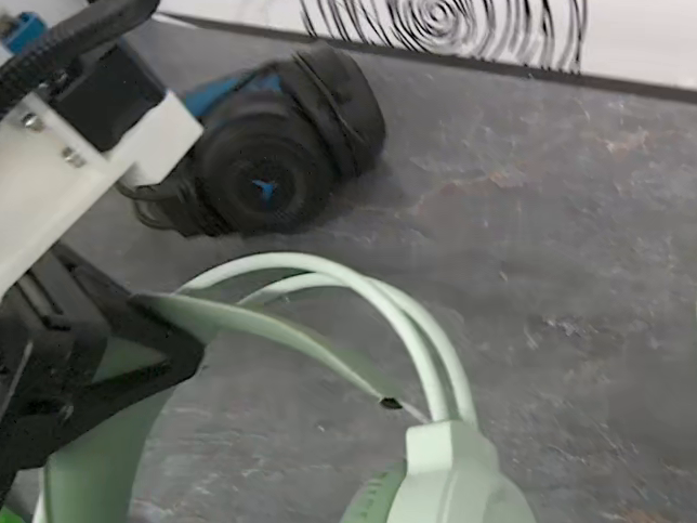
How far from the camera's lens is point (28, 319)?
0.811 feet

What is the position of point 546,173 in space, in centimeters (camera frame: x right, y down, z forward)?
(15.6, -6.4, 54.2)

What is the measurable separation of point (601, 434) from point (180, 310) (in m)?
0.243

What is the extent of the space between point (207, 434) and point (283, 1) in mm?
472

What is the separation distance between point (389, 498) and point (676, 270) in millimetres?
317

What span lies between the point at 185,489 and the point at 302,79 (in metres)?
0.271

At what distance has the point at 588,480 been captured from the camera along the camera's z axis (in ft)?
1.287

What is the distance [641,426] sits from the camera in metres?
0.399

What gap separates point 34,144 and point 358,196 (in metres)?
0.352

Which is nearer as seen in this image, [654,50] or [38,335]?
[38,335]

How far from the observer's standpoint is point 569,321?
0.457m

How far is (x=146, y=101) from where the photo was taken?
0.260 meters

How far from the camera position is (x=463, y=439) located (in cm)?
23.3

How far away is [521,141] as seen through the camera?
57.0cm

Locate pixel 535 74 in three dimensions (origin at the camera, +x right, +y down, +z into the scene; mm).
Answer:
(173, -160, 635)

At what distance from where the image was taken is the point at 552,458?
15.97 inches

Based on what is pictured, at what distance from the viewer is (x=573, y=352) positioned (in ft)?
1.454

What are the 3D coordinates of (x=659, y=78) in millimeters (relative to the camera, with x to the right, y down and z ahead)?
(275, -150, 593)

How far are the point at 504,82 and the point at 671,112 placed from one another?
148 mm
